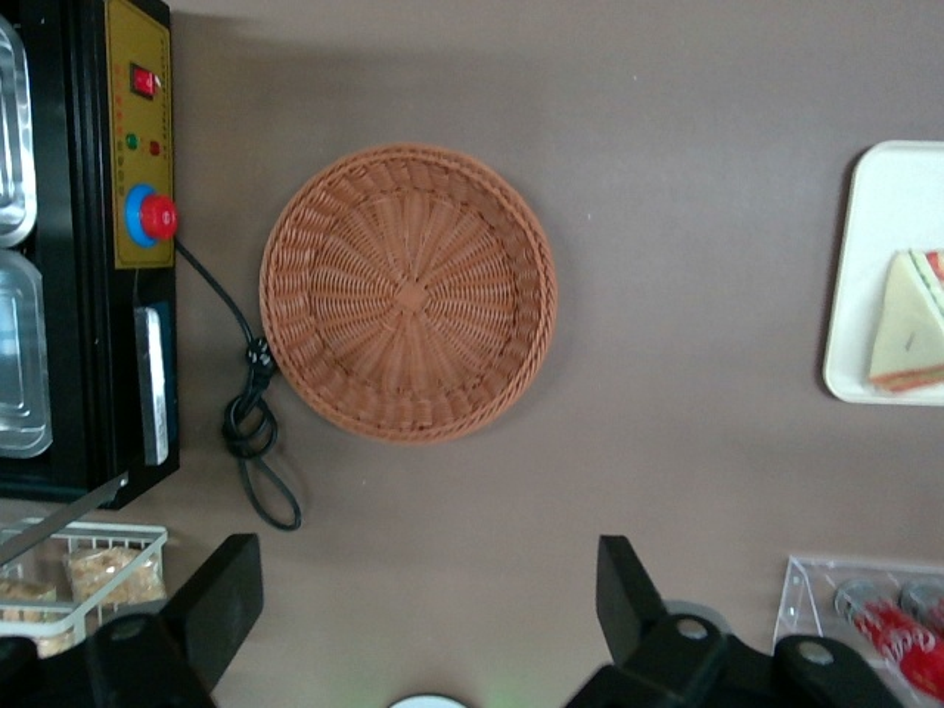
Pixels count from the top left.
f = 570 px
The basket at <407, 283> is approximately twenty-nine centimetres in width.
